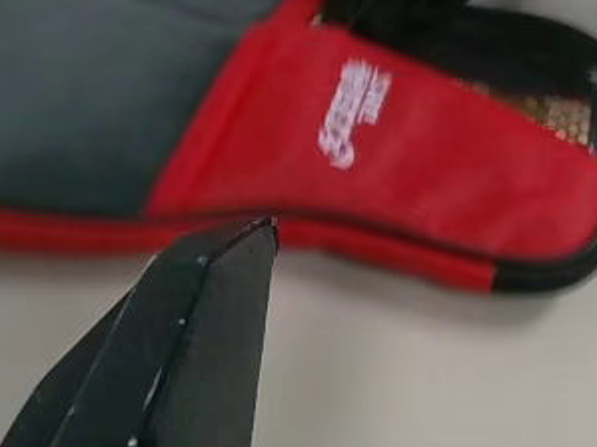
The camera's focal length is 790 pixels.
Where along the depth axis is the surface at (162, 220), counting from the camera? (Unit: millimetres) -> 222mm
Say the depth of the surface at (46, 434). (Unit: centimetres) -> 6.5cm
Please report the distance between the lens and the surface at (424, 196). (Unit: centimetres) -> 22.8cm
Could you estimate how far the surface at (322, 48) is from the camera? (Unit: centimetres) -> 24.8cm
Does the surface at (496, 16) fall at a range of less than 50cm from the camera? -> yes
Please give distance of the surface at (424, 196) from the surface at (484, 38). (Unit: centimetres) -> 7.4cm
